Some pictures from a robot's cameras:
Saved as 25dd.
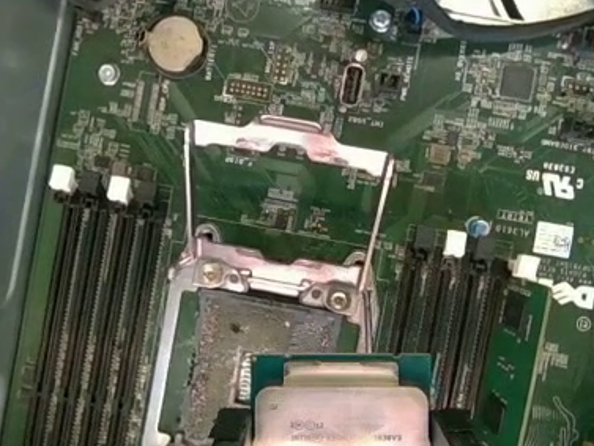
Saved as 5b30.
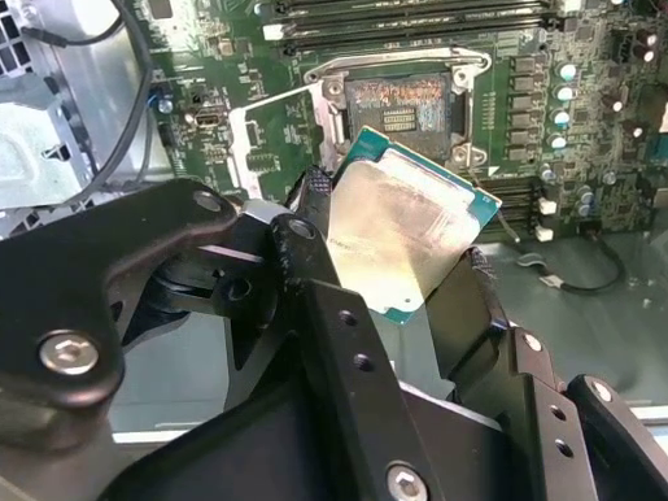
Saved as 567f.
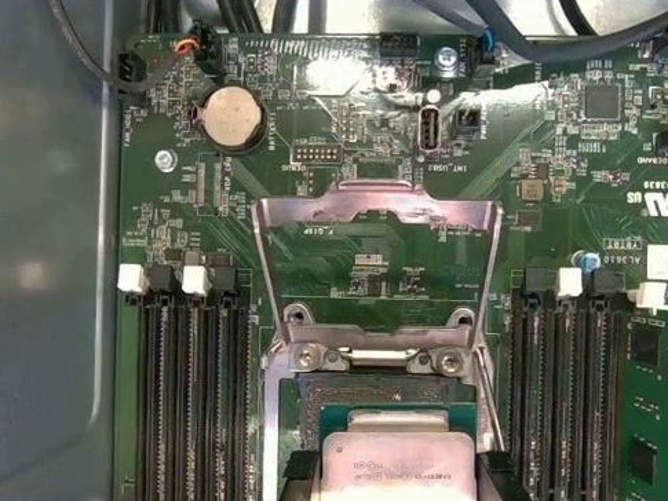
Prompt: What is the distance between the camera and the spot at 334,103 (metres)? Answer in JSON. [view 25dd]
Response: {"value_m": 0.223}

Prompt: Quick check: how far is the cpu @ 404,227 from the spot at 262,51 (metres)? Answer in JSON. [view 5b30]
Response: {"value_m": 0.184}

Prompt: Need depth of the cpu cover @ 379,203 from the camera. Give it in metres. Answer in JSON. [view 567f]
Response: {"value_m": 0.181}

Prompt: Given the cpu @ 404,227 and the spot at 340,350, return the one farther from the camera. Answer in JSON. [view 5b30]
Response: {"value": "cpu @ 404,227"}

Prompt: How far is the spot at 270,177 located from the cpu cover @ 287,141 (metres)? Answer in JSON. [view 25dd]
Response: {"value_m": 0.015}

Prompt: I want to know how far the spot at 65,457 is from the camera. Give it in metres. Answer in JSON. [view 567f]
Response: {"value_m": 0.168}

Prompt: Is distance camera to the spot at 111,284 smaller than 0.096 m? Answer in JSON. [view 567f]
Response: {"value": false}

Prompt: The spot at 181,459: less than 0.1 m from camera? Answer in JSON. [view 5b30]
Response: {"value": true}

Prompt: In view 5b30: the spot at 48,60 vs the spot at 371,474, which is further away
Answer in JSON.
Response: {"value": "spot at 48,60"}

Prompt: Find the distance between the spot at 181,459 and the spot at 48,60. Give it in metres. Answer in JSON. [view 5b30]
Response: {"value_m": 0.317}

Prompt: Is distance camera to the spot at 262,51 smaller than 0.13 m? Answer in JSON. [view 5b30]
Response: {"value": false}

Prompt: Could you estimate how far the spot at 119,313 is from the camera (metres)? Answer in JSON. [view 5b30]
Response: {"value_m": 0.085}

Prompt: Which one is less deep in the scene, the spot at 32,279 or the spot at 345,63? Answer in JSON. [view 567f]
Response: {"value": "spot at 32,279"}

